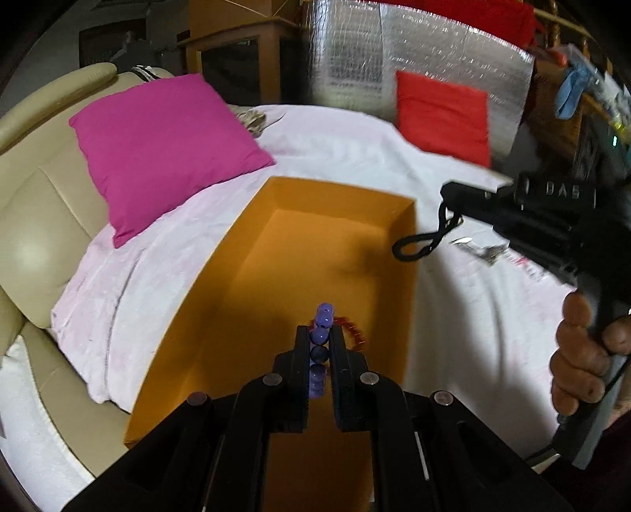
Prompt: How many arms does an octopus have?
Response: An octopus has eight arms.

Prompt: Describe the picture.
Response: Black gripper jaws hold purple beads over an open orange box on a white cloth, with a pink cushion and a red cushion behind and a hand holding a black device at the right.

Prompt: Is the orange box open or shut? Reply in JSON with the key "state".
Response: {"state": "open"}

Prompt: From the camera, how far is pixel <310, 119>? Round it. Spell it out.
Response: Fifty-nine centimetres.

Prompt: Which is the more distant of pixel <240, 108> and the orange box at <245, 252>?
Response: Pixel <240, 108>.

